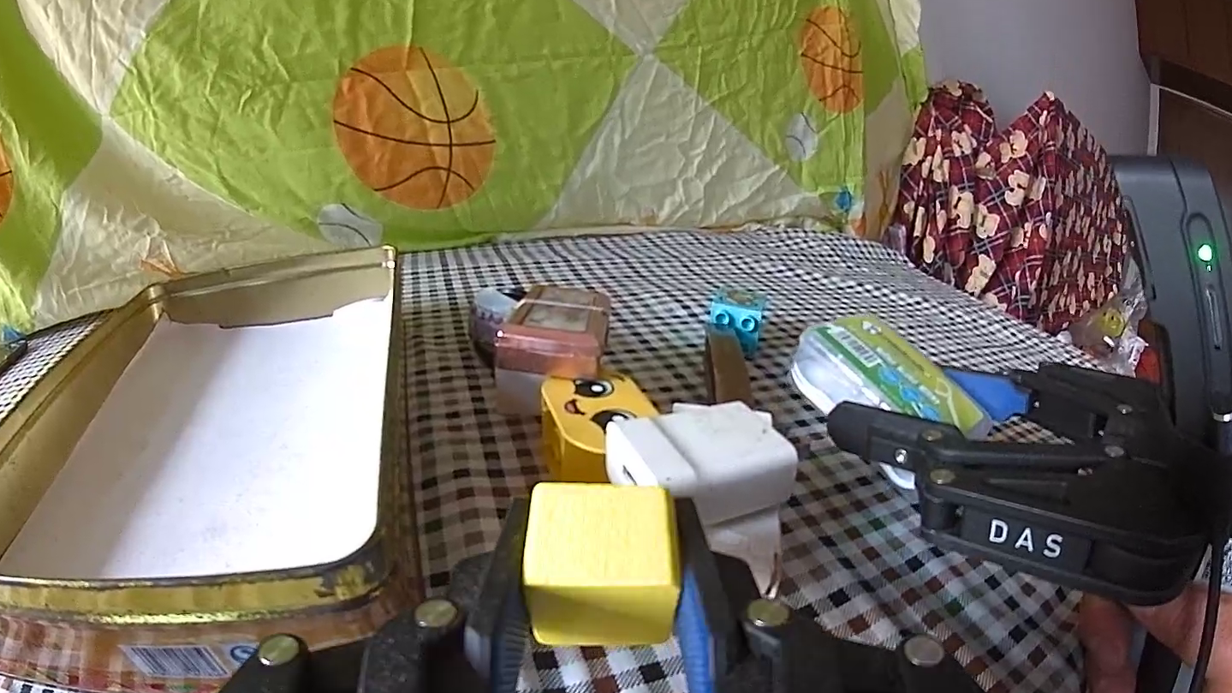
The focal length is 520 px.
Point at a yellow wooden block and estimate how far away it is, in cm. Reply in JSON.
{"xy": [598, 571], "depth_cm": 9.1}
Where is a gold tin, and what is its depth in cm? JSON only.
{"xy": [299, 598], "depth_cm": 8.8}
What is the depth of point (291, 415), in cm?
21.8
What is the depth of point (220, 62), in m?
0.299
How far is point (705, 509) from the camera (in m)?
0.137
